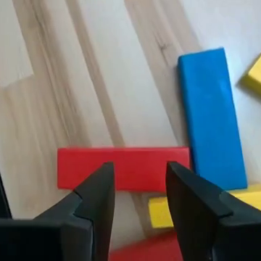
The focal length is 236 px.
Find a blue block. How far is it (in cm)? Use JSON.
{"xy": [212, 115], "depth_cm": 14.6}
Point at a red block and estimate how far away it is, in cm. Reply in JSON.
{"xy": [124, 169], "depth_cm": 15.5}
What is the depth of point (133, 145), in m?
0.169
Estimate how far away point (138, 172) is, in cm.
15.3
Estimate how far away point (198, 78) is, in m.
0.149
